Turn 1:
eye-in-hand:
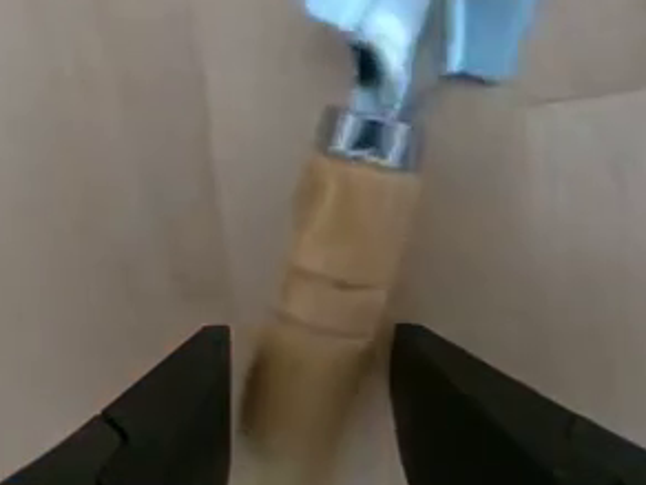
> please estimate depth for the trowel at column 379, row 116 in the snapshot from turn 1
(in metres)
approximately 0.105 metres
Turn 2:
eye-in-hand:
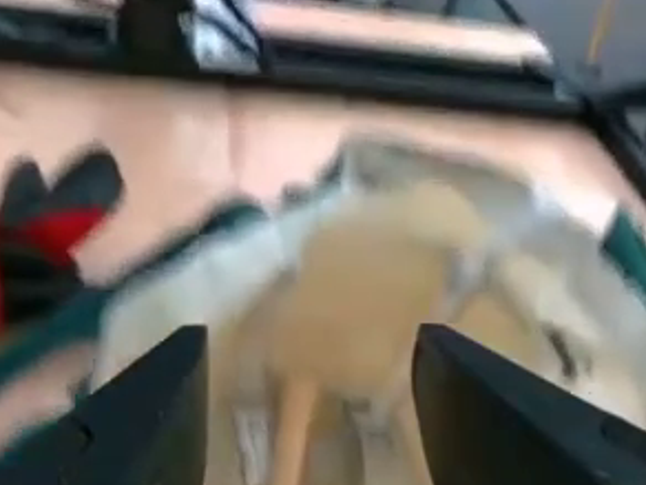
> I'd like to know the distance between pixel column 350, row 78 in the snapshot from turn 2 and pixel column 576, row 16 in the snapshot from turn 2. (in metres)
approximately 2.846 metres
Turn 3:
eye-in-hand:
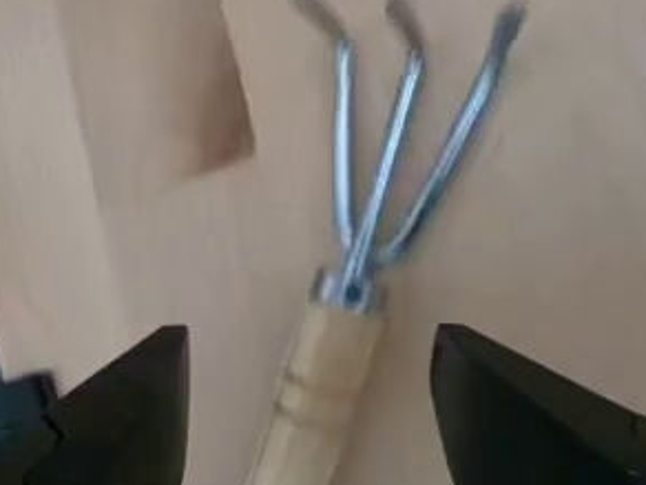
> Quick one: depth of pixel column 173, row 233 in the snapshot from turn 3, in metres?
approximately 0.176 metres
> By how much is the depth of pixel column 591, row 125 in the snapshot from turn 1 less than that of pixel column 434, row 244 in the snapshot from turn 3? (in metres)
0.043 metres
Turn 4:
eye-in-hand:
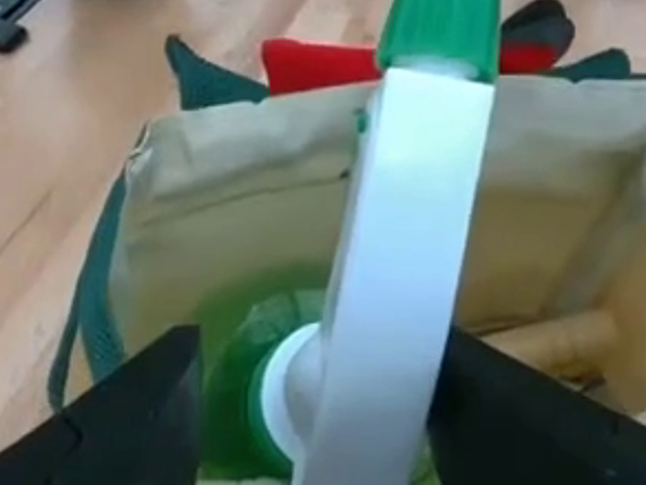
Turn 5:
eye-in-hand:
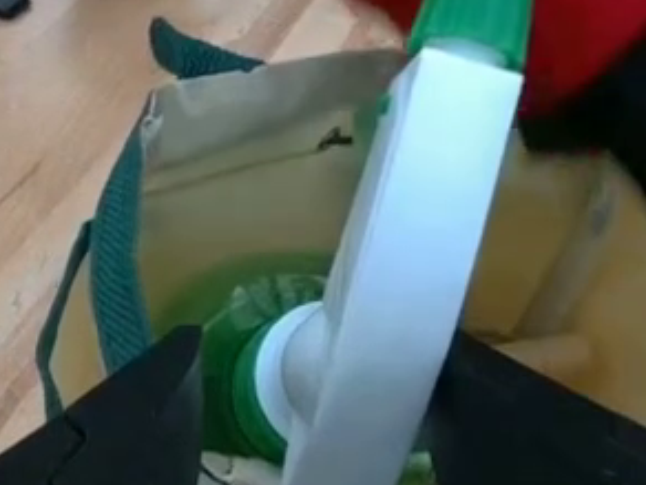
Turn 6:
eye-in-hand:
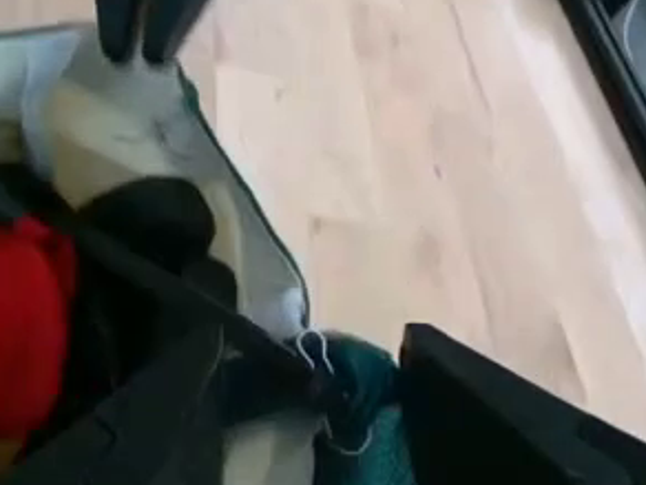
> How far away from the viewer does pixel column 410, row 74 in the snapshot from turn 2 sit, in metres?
approximately 0.596 metres
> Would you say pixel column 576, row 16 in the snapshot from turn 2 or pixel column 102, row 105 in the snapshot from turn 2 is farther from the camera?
pixel column 576, row 16 in the snapshot from turn 2
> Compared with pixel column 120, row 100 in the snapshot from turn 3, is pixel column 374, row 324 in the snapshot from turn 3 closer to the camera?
yes
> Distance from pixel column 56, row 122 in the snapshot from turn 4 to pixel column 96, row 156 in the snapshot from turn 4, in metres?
approximately 0.041 metres
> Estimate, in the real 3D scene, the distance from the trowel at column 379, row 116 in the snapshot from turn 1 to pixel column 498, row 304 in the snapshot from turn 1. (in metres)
approximately 0.035 metres
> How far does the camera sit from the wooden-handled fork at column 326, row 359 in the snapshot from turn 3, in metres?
approximately 0.152 metres
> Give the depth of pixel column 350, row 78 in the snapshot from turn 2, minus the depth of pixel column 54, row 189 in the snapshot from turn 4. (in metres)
0.202 metres
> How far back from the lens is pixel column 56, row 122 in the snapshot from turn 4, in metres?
approximately 0.398 metres
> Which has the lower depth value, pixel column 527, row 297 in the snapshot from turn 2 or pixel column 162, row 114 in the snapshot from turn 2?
pixel column 527, row 297 in the snapshot from turn 2
